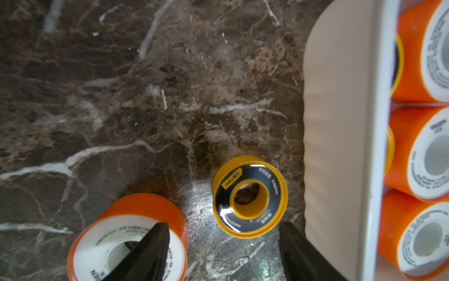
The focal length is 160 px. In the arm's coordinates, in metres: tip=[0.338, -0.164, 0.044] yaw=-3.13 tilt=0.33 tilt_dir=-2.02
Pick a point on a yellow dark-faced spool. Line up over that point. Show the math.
Yellow dark-faced spool: pixel (247, 220)
Spot straight below the gripper: (219, 212)
Gap right in the picture ≈ 0.020 m
Gap up in the picture ≈ -0.008 m
Picture right, in the arm's axes = (cos(yaw), sin(yaw)) = (cos(-3.13), sin(-3.13)) = (-1.000, -0.012)
Picture up, in the arm's axes = (-sin(yaw), cos(yaw)) = (0.012, -1.000)
Move = gap right · picture right + gap up · picture up = 0.020 · (-1.000, -0.012) + (-0.008) · (0.012, -1.000) = (-0.020, 0.008) m
Goal = tip + move = (0.338, -0.164) + (-0.020, 0.008) = (0.318, -0.156) m
Length of the move = √((-0.020)² + 0.008²) = 0.022 m
Already lined up (within 0.02 m)? 0.022 ≥ 0.02, so no
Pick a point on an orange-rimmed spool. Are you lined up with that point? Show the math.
Orange-rimmed spool: pixel (99, 249)
Spot straight below the gripper: (219, 212)
Gap right in the picture ≈ -0.077 m
Gap up in the picture ≈ -0.014 m
Picture right, in the arm's axes = (cos(yaw), sin(yaw)) = (cos(-3.13), sin(-3.13)) = (-1.000, -0.012)
Picture up, in the arm's axes = (-sin(yaw), cos(yaw)) = (0.012, -1.000)
Move = gap right · picture right + gap up · picture up = -0.077 · (-1.000, -0.012) + (-0.014) · (0.012, -1.000) = (0.077, 0.015) m
Goal = tip + move = (0.338, -0.164) + (0.077, 0.015) = (0.415, -0.149) m
Length of the move = √(0.077² + 0.015²) = 0.078 m
Lined up (within 0.02 m)? 0.078 ≥ 0.02, so no
